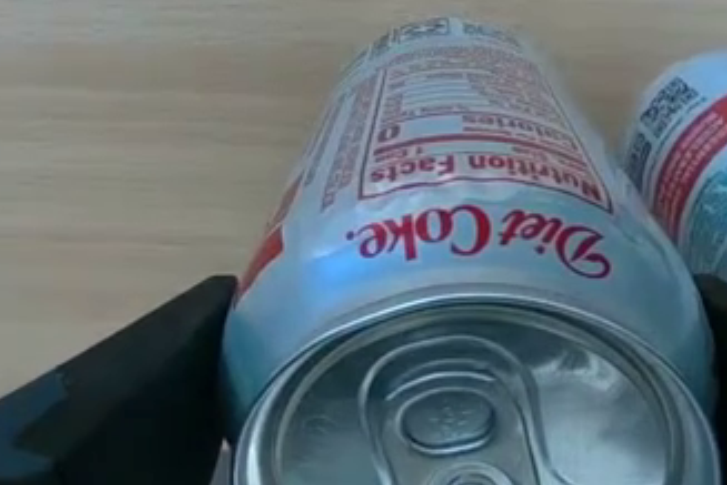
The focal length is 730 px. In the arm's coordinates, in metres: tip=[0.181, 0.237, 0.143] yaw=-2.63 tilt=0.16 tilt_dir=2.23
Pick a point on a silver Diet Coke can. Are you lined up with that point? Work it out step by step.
Silver Diet Coke can: pixel (463, 350)
Going straight down, the gripper lands at: (471, 318)
Gap right in the image ≈ -0.005 m
Gap up in the image ≈ 0.018 m (measured parallel to the ground, though from here the point appears below the landing spot)
Image right, in the arm's axes = (cos(yaw), sin(yaw)) = (cos(-2.63), sin(-2.63)) = (-0.872, -0.490)
Image up, in the arm's axes = (-sin(yaw), cos(yaw)) = (0.490, -0.872)
Move = gap right * image right + gap up * image up = -0.005 * (-0.872, -0.490) + 0.018 * (0.490, -0.872) = (0.013, -0.013) m
Target = tip + move = (0.181, 0.237) + (0.013, -0.013) = (0.194, 0.224) m
Distance to move = sqrt(0.013^2 + (-0.013)^2) = 0.018 m
Lined up (within 0.02 m)? 0.018 < 0.02, so yes
